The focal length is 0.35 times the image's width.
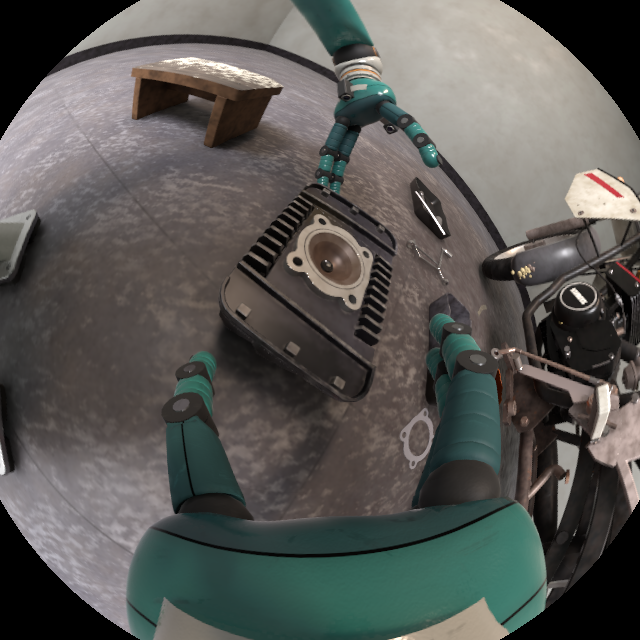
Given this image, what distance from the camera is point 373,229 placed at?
0.846ft

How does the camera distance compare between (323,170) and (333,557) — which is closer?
(333,557)

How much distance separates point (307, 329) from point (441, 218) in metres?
0.68

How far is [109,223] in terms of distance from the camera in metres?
0.16

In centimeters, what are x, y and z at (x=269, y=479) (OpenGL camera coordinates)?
(-4.9, -15.6, -17.3)

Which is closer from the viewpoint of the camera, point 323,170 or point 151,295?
point 151,295

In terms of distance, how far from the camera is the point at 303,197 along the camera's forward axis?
211 mm

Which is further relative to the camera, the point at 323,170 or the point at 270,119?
the point at 270,119

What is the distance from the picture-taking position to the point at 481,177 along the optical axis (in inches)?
51.44

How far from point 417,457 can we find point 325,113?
1046mm

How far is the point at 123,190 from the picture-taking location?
172mm

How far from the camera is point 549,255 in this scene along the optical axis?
37.7 cm

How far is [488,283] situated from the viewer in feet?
2.63

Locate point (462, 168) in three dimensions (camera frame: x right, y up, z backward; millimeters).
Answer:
(1272, 1353, -1356)

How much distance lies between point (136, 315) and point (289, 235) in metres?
0.17

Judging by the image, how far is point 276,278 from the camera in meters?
0.16

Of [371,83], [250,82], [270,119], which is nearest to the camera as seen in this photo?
[371,83]

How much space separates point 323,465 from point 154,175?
1.412 feet

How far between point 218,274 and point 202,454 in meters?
0.20

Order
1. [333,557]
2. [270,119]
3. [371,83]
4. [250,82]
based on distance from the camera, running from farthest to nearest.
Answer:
[270,119]
[250,82]
[371,83]
[333,557]

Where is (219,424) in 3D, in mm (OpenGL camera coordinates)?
(-91, -95, -171)

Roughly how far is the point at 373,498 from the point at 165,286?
1.147 feet

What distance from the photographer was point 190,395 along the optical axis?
7.9 centimetres
